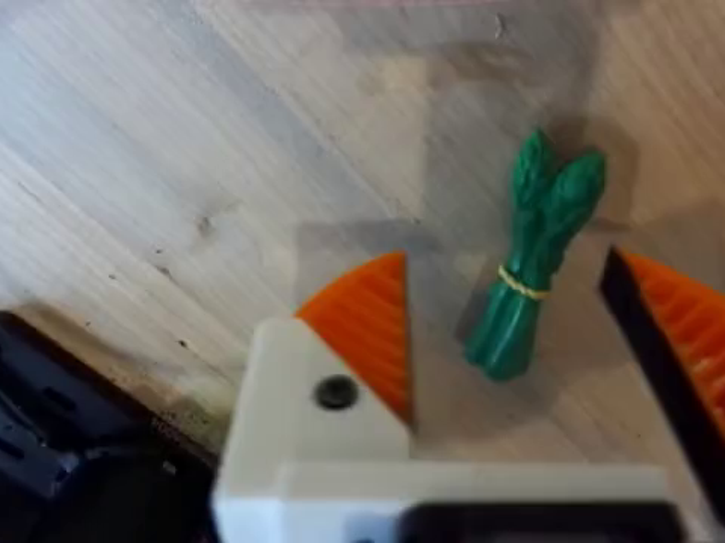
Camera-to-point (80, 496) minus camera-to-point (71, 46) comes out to 4 centimeters.
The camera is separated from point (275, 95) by 19 centimeters.
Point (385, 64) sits 18 centimeters from the camera.
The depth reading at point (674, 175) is 20 centimeters.
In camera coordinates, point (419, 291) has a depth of 22 centimeters.
